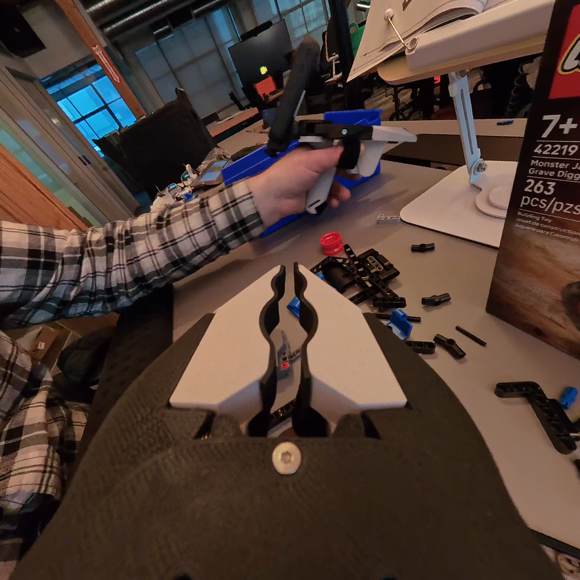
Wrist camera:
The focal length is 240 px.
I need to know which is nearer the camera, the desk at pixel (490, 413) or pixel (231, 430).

Of the desk at pixel (490, 413) and pixel (231, 430), nearest the camera position is pixel (231, 430).

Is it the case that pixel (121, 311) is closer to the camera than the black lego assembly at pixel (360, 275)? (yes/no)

No

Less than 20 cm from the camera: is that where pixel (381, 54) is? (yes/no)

No

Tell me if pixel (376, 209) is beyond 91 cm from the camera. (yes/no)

No

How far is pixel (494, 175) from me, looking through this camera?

From the viewpoint of this photo, pixel (494, 175) is 328 mm away.

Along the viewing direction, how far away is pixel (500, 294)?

The range from the camera to pixel (500, 294) is 189 mm.

